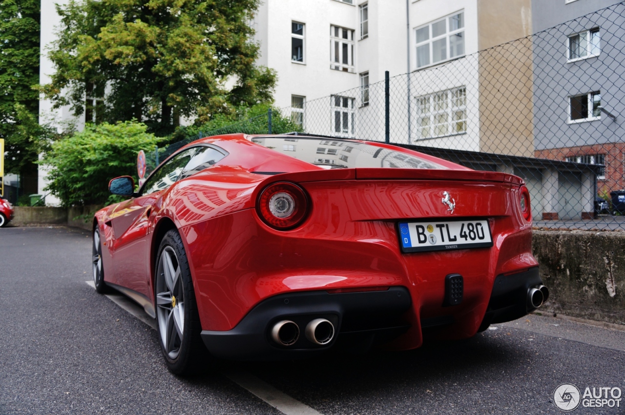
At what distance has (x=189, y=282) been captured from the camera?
2.58m

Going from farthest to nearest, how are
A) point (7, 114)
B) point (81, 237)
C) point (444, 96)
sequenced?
point (7, 114), point (444, 96), point (81, 237)

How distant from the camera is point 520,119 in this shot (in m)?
17.8

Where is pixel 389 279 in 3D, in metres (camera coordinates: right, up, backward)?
(0.35, -0.32, -2.32)

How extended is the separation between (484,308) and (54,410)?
6.87 feet

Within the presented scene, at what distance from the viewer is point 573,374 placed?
9.37 feet

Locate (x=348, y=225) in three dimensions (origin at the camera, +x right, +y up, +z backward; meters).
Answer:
(0.16, -0.08, -2.31)

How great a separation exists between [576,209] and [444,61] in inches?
556

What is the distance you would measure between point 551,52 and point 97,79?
16.9m

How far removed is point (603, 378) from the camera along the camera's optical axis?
280cm

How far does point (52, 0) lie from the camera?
930 inches

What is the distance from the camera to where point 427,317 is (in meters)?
2.53

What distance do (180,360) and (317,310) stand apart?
36.2 inches

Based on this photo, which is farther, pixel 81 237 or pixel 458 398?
pixel 81 237

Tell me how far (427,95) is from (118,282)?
1684 centimetres

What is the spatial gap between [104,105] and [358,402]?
21.6 meters

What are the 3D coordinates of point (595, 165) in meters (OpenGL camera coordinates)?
(4.48, 0.66, -8.21)

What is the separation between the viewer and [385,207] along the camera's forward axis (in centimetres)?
238

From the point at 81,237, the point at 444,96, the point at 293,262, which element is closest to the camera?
the point at 293,262

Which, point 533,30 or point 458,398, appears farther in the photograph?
point 533,30

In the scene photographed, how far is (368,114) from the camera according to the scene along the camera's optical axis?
1184 cm

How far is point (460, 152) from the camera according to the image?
39.2 feet

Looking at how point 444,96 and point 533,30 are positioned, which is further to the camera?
point 533,30
